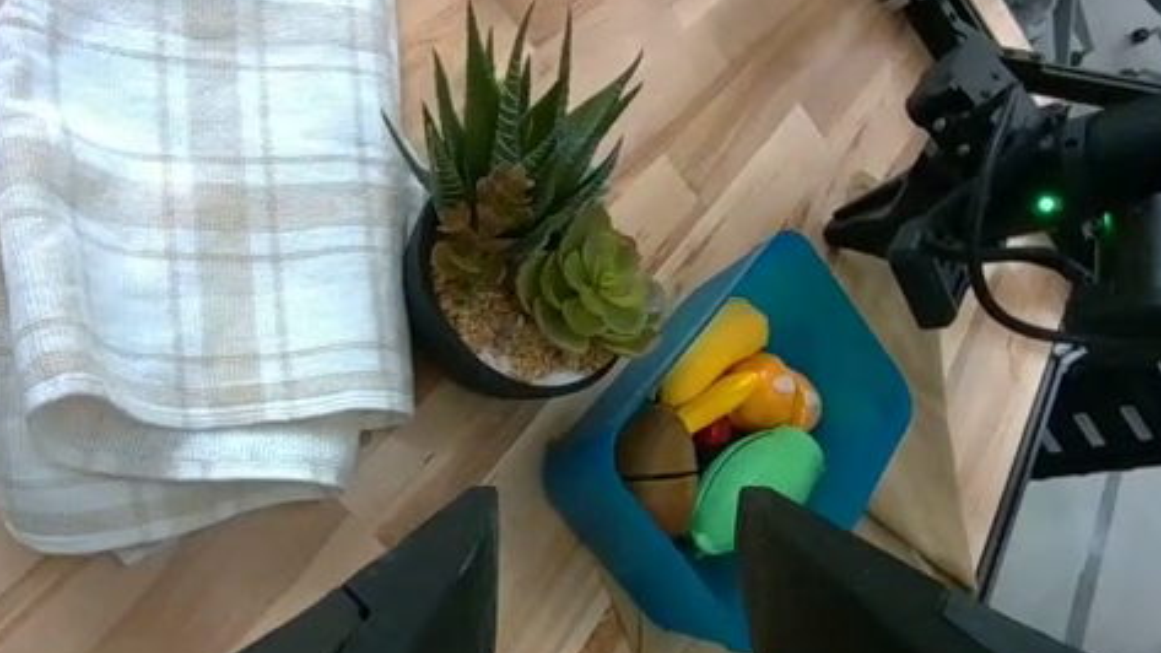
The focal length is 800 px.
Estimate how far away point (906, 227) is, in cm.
42.7
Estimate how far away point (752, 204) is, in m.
0.501
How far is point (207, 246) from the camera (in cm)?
29.2
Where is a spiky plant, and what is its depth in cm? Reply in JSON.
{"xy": [514, 177], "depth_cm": 27.2}
